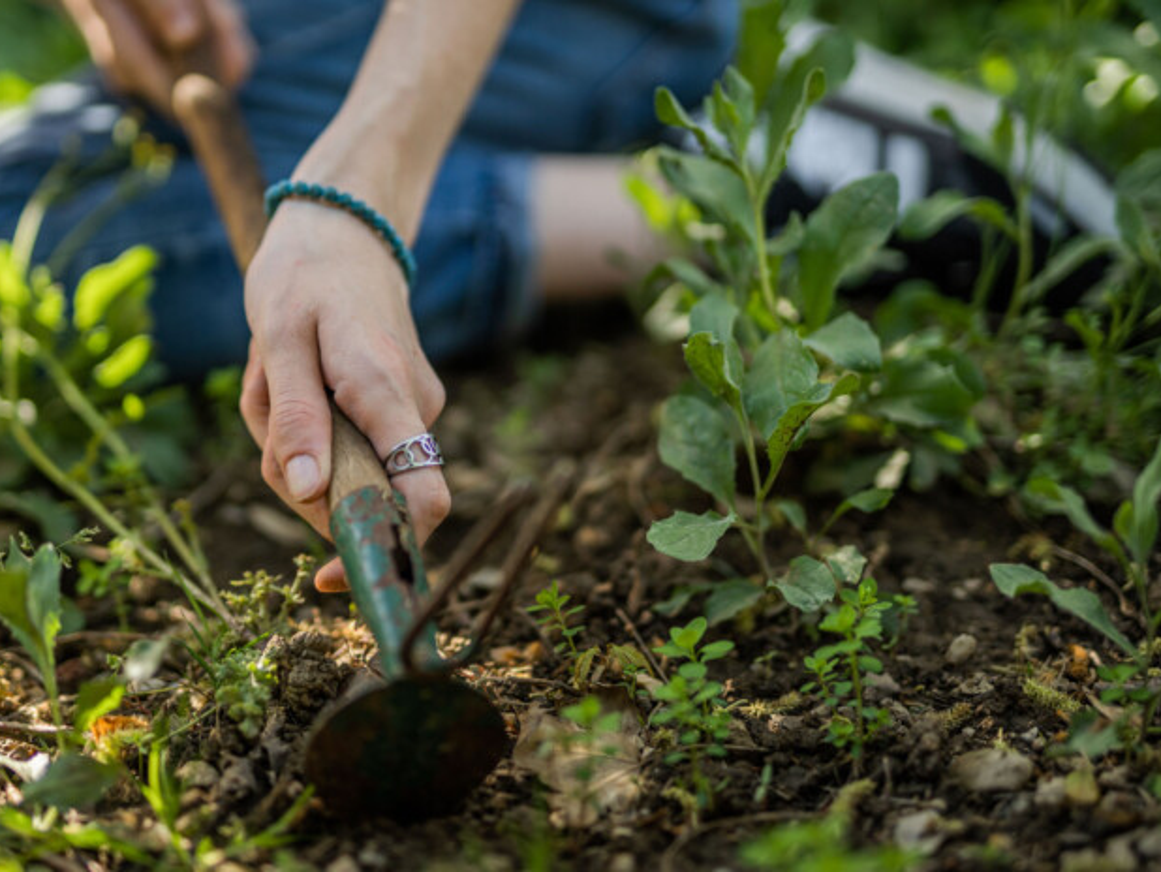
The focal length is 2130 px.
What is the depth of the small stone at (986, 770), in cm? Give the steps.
Opposite edges: (950, 772), (1034, 768)
True size ~ 2.6 cm
Size in the image = sqrt((1034 - 950)**2 + (772 - 768)**2) = 84 px
Distance from the camera = focal length * true size / size in the image = 2130 * 2.6 / 84 = 65.9 cm
